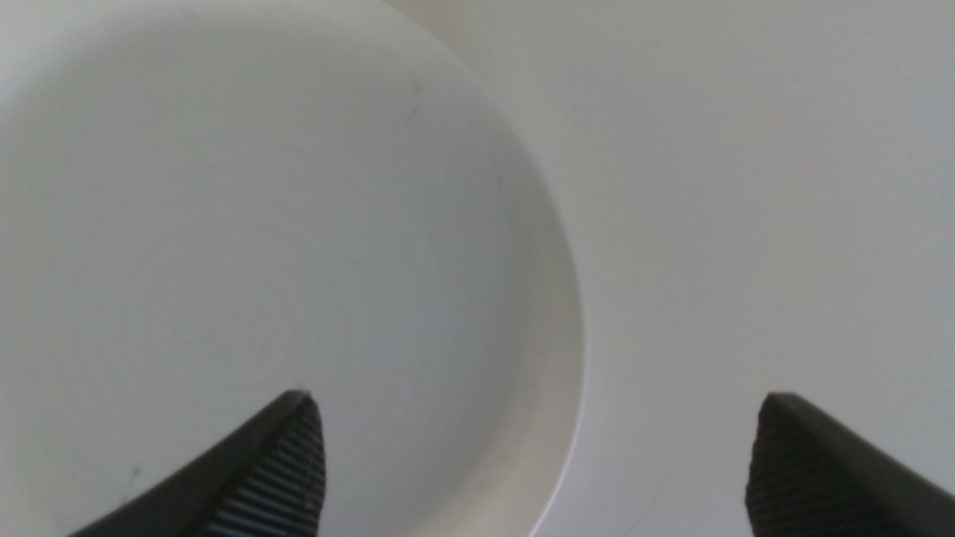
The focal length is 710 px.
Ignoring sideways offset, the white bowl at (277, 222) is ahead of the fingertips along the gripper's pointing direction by 7.7 centimeters.
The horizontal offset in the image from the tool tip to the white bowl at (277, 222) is 6.5 centimeters left.
